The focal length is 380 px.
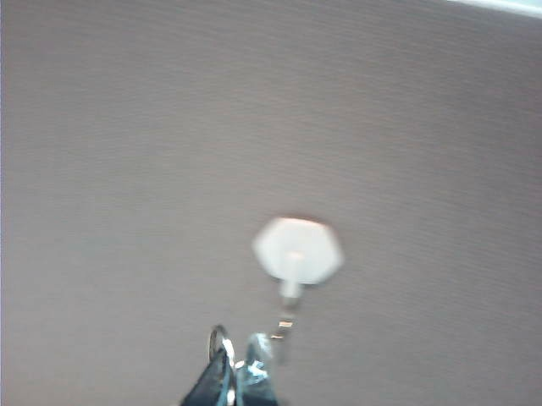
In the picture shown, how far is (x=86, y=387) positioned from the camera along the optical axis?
9.70 inches

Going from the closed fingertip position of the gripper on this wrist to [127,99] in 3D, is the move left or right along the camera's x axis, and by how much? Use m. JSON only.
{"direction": "left", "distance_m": 0.047}

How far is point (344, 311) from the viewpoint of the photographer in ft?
0.589

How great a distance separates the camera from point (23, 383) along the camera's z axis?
0.261 metres

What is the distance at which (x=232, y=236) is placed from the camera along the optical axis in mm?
172

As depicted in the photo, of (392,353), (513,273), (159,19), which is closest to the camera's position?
(159,19)

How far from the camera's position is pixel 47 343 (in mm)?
228

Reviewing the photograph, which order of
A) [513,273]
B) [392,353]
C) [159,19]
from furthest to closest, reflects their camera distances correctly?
[392,353] → [513,273] → [159,19]

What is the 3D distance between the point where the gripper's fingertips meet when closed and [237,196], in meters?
0.076

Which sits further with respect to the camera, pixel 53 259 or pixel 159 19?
pixel 53 259

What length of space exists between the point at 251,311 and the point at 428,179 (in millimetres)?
105

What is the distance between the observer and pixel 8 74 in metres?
0.147

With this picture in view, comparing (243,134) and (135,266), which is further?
(135,266)

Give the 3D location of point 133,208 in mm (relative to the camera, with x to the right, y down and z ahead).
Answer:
(-63, 3, 170)

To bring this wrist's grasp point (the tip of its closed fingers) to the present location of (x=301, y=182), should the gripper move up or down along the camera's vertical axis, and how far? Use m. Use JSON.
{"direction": "up", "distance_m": 0.045}

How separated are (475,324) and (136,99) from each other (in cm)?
16.7

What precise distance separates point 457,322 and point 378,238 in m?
0.054

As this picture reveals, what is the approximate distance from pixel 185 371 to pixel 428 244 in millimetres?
153

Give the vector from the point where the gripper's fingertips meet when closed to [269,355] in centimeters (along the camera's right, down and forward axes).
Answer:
(0.6, 4.3, 10.6)

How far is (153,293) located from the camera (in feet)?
0.637

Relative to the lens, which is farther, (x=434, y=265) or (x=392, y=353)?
(x=392, y=353)

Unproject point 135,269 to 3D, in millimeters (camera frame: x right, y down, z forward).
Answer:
(-68, 33, 187)

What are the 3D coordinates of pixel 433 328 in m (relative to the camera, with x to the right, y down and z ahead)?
(0.070, 0.057, 0.173)

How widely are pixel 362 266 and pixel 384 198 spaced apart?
0.114 feet

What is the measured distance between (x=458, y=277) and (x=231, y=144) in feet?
0.347

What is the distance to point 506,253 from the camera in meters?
0.148

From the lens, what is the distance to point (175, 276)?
0.617 feet
